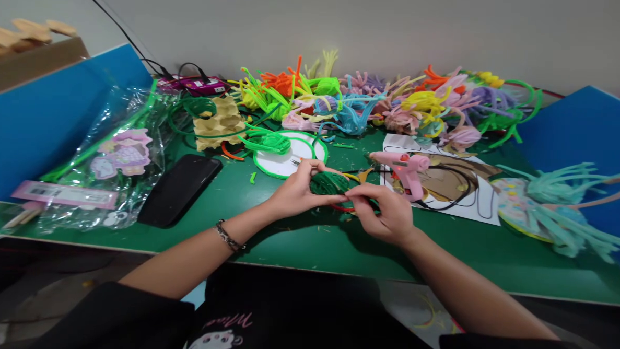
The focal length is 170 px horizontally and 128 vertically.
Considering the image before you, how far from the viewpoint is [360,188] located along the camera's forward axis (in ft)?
0.577

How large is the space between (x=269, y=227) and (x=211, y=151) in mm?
242

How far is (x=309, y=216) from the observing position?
276 millimetres

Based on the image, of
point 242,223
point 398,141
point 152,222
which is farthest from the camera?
point 398,141

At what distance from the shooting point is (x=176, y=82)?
43.2 cm

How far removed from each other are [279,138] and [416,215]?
0.987 ft

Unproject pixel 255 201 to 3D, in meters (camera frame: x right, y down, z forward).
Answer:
(-0.094, 0.061, 0.276)

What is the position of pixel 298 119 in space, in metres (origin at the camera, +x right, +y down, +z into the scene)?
(-0.026, -0.158, 0.352)

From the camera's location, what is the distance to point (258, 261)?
0.230 meters

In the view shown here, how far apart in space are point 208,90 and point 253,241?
1.719 ft

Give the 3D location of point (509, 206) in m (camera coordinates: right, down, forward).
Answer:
(0.362, 0.076, 0.336)

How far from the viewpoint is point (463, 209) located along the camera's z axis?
0.318 metres

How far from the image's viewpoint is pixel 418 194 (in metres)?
0.298

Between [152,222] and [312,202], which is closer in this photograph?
[312,202]

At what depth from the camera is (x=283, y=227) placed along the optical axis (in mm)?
258

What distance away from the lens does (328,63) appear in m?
0.419

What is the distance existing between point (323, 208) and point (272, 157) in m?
0.162

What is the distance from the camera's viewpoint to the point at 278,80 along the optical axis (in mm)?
360

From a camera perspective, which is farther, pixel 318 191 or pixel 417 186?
pixel 417 186

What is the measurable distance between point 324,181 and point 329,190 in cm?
1.5

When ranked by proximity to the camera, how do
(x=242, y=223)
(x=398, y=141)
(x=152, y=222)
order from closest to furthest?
(x=242, y=223), (x=152, y=222), (x=398, y=141)

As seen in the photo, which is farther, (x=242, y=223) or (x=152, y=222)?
(x=152, y=222)

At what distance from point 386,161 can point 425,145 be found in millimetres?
177
